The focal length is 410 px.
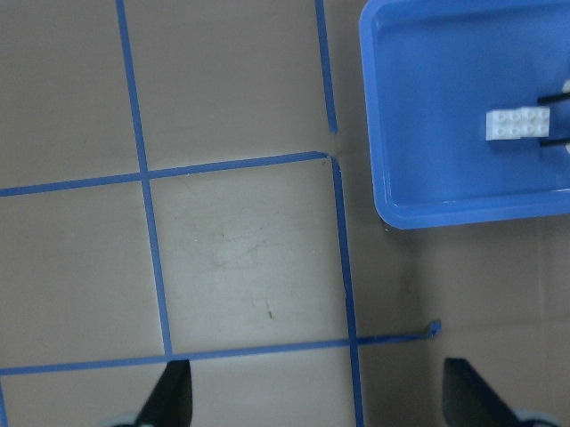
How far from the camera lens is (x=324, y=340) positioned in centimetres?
49.1

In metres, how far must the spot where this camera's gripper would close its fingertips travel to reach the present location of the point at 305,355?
0.35

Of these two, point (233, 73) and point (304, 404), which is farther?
point (304, 404)

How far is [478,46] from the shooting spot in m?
0.45

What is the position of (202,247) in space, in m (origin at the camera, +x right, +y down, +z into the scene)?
(-0.102, 0.041, 0.486)

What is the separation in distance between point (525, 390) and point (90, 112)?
60.6 centimetres

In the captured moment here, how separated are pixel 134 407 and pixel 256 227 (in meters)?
0.28

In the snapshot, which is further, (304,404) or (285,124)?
(304,404)

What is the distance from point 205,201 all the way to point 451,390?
382 millimetres

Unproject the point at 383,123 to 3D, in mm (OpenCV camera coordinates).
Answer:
(105, -100, 460)

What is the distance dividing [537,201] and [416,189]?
131 millimetres

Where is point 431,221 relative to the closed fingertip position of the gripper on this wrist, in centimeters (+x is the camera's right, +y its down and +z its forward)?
(13.9, -5.0, 27.6)

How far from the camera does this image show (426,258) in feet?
1.56

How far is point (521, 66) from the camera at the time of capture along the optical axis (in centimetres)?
44.7

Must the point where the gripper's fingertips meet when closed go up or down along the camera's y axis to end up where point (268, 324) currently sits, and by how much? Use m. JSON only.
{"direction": "down", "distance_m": 0.075}

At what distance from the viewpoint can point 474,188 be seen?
1.526 feet

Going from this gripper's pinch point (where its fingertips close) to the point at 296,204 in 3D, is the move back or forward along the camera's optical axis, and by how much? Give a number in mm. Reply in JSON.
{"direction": "forward", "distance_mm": 315}

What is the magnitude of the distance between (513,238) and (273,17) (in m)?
0.37

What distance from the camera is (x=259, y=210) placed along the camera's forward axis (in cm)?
47.8

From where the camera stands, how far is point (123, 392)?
0.51 meters

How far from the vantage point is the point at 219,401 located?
0.50 m

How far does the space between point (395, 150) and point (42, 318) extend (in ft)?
1.54

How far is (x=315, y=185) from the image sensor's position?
47.3 cm

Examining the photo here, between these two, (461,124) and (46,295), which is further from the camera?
(46,295)

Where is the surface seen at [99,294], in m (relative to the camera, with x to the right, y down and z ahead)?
(-0.229, 0.098, 0.497)
